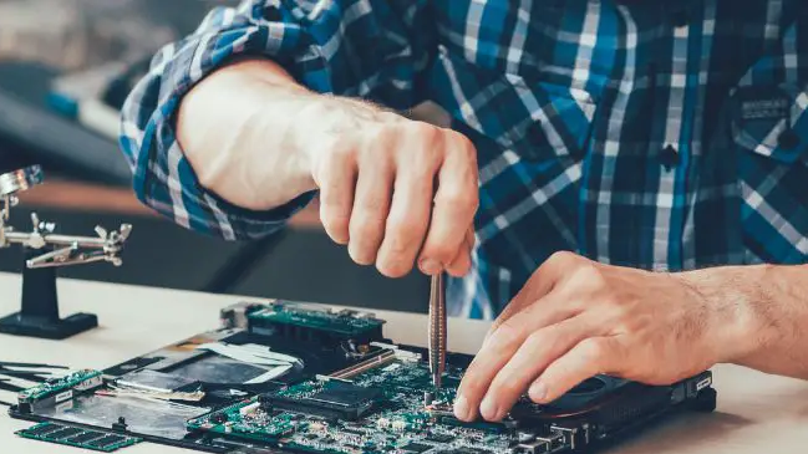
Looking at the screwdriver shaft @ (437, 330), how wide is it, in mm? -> 10 millimeters
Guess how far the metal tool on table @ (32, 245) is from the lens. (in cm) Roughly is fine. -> 135 centimeters
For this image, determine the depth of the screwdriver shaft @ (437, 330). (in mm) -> 1125 millimeters
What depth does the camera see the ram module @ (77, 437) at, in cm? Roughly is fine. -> 111 centimeters
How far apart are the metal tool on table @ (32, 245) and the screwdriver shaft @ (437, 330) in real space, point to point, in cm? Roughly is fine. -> 34 centimeters
